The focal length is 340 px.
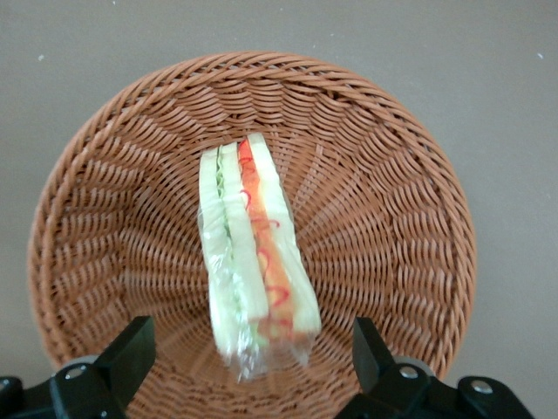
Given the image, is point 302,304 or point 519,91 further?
point 519,91

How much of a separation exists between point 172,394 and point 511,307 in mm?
289

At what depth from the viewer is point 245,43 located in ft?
0.84

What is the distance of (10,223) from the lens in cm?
27.2

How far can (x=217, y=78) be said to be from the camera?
0.21 m

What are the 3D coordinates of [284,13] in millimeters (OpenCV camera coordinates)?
(3, -152, 255)

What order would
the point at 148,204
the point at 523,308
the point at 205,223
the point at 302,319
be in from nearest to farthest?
1. the point at 302,319
2. the point at 205,223
3. the point at 148,204
4. the point at 523,308

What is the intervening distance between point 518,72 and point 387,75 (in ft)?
0.34

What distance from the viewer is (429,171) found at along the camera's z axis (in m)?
0.22

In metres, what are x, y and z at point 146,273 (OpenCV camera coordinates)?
(-0.105, 0.046, 0.262)

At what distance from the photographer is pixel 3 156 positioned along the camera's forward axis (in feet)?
0.87

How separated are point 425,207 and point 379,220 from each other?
1.47 inches

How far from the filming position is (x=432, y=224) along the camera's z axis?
0.24m

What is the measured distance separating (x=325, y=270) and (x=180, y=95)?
0.16 metres

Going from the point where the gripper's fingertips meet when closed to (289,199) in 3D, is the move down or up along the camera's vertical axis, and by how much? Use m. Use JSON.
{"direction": "up", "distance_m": 0.064}

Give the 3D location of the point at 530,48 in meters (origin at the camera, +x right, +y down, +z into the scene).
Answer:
(0.193, -0.128, 0.261)

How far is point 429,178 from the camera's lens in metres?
0.22

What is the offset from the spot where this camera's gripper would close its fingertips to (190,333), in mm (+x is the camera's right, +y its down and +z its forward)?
(-61, 43, 106)

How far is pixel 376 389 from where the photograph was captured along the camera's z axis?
0.317 ft

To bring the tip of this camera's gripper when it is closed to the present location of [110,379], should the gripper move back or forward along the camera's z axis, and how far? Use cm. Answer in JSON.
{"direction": "back", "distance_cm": 5.1}

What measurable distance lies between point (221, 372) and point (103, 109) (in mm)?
213

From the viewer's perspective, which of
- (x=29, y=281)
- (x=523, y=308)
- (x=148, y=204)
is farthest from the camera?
(x=523, y=308)

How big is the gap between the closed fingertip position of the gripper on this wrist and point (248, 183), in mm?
82

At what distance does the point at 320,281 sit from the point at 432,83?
0.585ft

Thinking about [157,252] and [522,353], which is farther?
[522,353]

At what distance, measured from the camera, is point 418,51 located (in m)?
0.26
